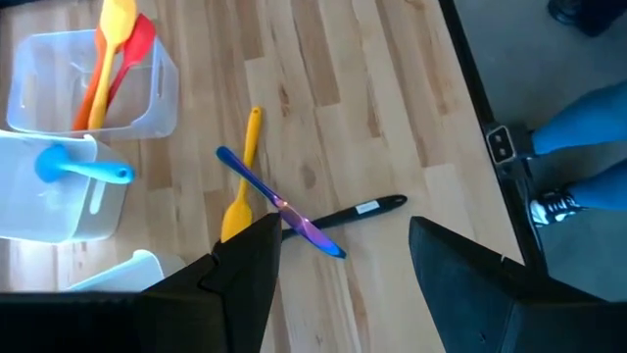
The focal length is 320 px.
From where this photo was taken, how far away is the spot at pixel x=108, y=75? Report lengths in cm.
43.6 centimetres

need distance the spot at pixel x=108, y=75 to the spot at pixel x=248, y=21
Report lengths in cm.
22.3 centimetres

Compute the norm of the vector from the spot at pixel x=273, y=334 to the spot at pixel x=238, y=131. Report lengths in cm.
28.4 centimetres

Is it the spot at pixel x=273, y=334 or the spot at pixel x=248, y=21 that's farther from the camera?
the spot at pixel x=248, y=21

How far is the spot at pixel x=113, y=148 away from the spot at pixel x=336, y=244? Report lengths in cm.
36.6 centimetres

Please tell me the depth of the spot at pixel x=238, y=131 as seen from the camera. Report lengths in cm.
46.9 centimetres

